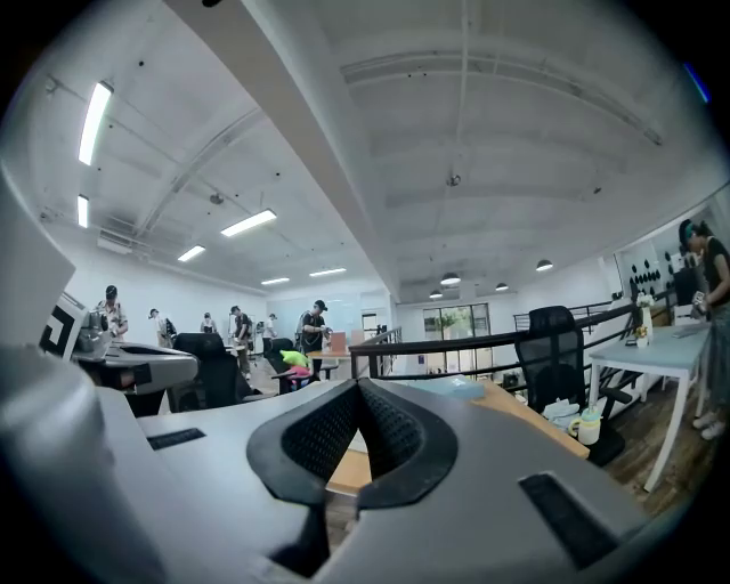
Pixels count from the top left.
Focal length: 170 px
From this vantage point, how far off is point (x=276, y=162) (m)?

2.104 metres.

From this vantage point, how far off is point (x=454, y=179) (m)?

1.796 metres.

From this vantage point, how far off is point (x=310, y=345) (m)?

2.894 metres.

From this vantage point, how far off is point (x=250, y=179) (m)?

2.306 metres.

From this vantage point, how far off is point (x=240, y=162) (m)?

1.910 metres.

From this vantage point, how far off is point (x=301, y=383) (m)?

1.508 metres.

